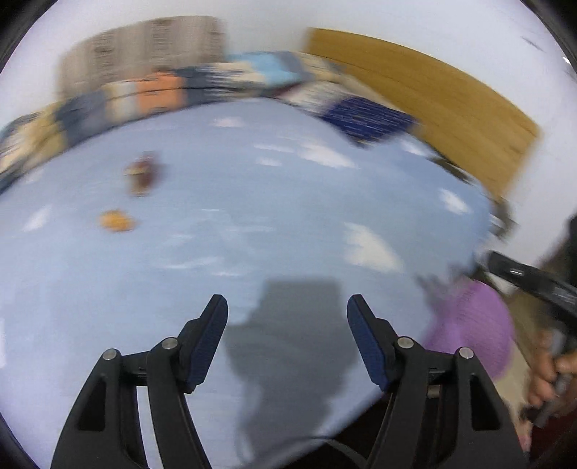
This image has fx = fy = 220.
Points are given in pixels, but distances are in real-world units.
So how far is point [124, 249] from point [402, 72]? Around 113.7 centimetres
Need the closer of point [354, 222] and point [264, 258] to the camera. Point [264, 258]
At what distance from the camera does point [296, 350] appear? Around 22.1 centimetres
Estimate the real-world distance between point [296, 350] and point [435, 124]. Around 95.9 centimetres
Depth ordering question: point [402, 72] in front of point [124, 249] relative to the camera? True or false? False
Please tell me the depth of point [272, 108] as seen from the camera. Around 72.7 centimetres
